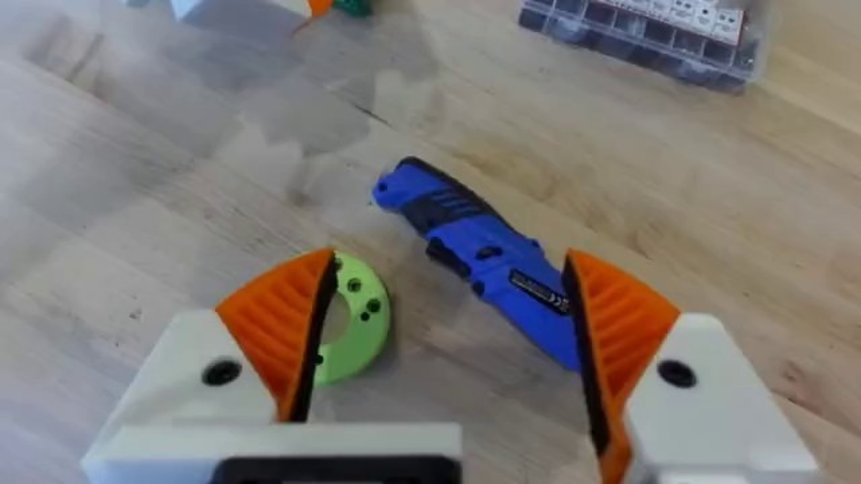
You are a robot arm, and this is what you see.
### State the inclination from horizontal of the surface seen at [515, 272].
6 degrees

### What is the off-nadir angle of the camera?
11 degrees

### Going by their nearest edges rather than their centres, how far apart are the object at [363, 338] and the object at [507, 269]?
3.6 centimeters

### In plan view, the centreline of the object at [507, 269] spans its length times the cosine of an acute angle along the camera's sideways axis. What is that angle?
42 degrees

